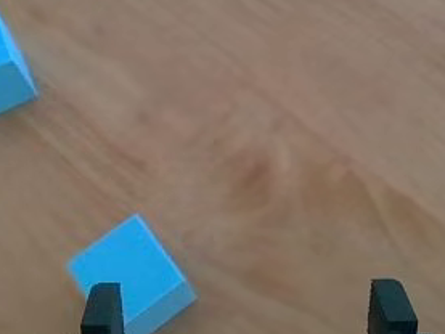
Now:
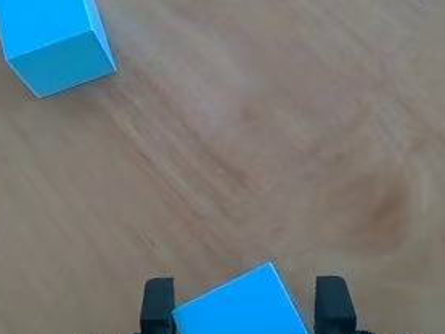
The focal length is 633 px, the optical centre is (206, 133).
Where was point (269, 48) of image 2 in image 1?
[157, 66]
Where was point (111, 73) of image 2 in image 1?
[33, 97]
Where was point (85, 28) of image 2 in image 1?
[7, 59]
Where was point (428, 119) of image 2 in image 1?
[282, 106]
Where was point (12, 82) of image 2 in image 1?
out of view
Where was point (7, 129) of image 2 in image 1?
out of view
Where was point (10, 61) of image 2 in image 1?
out of view
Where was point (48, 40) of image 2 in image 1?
out of view
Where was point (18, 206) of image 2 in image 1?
out of view
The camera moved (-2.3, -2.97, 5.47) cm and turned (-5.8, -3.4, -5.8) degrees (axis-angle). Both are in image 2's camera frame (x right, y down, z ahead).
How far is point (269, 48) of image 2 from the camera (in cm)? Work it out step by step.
Same point in image 1: (157, 66)
Lens distortion: small
Corrected for the turn = (157, 66) rotated by (5.8, 3.4, 5.8) degrees = (205, -2)
Shift in x = 205 - 269 = -64 px
Pixels from centre = 205 - 206 = -1 px
Depth = (focal length × move right - pixels from centre × move ahead) / shift = (633 × (-2.3) - (-1) × 5.47) / (-64) = (-1455.9 - (-5.47)) / (-64) = -1450.43 / (-64) = 22.7 cm
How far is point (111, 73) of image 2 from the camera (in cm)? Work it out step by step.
Same point in image 1: (33, 97)
Lens distortion: small
Corrected for the turn = (33, 97) rotated by (5.8, 3.4, 5.8) degrees = (79, 18)
Shift in y = 18 - 73 = -55 px
Pixels from centre = 18 - 133 = -115 px
Depth = (focal length × move down - pixels from centre × move ahead) / shift = (633 × (-2.97) - (-115) × 5.47) / (-55) = (-1880.01 - (-629.05)) / (-55) = -1250.96 / (-55) = 22.7 cm
